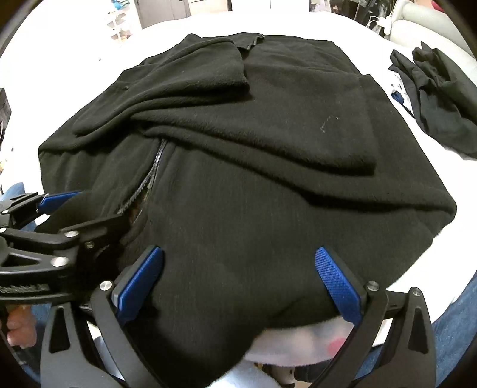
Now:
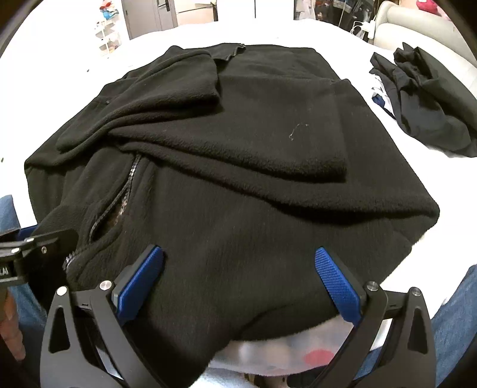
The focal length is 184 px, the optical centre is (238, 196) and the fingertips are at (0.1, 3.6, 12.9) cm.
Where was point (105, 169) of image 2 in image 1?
[128, 155]
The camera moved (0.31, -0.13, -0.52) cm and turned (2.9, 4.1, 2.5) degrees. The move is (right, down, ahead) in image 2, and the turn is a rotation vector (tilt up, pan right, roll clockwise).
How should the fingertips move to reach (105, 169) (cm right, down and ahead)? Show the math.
In image 1: (128, 155)
Lens distortion: too large to triangulate
Depth by eye ≈ 13.2 cm
Right of the camera ≈ -12.0 cm
Down from the camera ≈ -2.4 cm
From the fingertips = (right, down, depth) − fingertips = (-12.0, -2.4, 13.2) − (0.1, 3.6, 12.9) = (-12.1, -6.0, 0.3) cm
Would closing now pinch that exact spot? no
